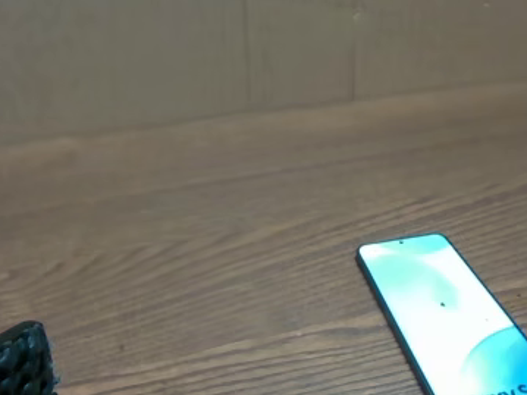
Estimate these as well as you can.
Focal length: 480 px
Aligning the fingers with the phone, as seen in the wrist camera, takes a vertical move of 148 mm down.
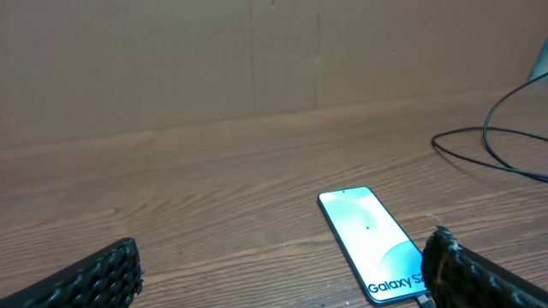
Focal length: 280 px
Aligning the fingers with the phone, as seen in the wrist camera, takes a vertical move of 149 mm down.
